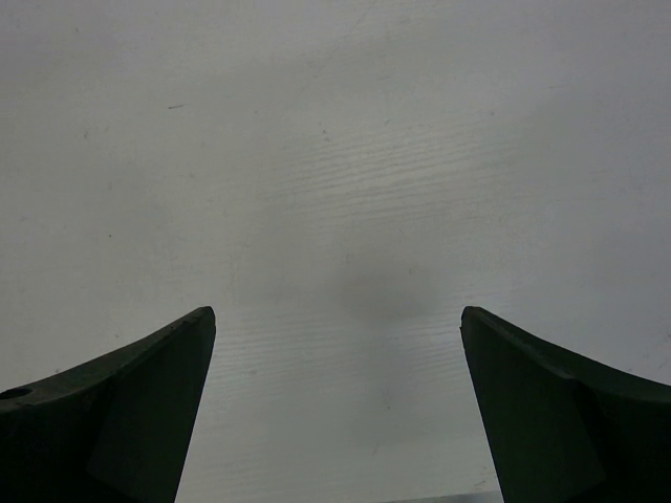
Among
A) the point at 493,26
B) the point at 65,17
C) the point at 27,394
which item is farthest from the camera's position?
the point at 65,17

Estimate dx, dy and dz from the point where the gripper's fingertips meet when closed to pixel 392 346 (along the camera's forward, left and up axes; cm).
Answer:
(9.9, -3.1, -3.5)

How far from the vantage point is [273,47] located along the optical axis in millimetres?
244

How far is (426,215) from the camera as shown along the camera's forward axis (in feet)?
0.795

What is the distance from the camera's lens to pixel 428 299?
24.5 cm

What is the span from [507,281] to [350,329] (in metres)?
0.097

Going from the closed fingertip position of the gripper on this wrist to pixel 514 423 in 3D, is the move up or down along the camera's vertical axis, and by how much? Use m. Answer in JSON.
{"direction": "down", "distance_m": 0.025}

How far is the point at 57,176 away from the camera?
0.261 metres

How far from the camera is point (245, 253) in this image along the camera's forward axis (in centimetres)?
25.3

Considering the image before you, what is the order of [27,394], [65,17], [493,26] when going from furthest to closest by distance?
[65,17] > [493,26] > [27,394]

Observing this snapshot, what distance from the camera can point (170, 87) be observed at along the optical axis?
0.251 m

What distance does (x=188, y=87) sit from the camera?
250 millimetres

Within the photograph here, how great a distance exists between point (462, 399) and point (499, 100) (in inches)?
6.98

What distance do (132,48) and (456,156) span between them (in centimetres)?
20.9

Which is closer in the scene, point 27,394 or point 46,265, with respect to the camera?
point 27,394

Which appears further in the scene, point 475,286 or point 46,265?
point 46,265

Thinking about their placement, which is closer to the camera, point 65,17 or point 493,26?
point 493,26

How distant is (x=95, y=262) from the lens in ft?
0.858

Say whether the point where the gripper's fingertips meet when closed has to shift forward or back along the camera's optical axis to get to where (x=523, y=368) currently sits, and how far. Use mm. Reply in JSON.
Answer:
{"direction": "back", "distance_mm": 50}

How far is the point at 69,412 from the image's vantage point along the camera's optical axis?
0.069m

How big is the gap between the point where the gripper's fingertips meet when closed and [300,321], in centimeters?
10.8

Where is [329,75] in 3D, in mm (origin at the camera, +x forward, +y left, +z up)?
(243, 8, 108)

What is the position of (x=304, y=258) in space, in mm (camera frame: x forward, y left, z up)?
(250, 24, 0)

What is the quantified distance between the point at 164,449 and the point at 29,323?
228 millimetres

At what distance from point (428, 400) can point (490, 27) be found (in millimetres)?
221

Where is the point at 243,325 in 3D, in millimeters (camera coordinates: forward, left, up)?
(256, 62, -42)

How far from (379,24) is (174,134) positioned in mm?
139
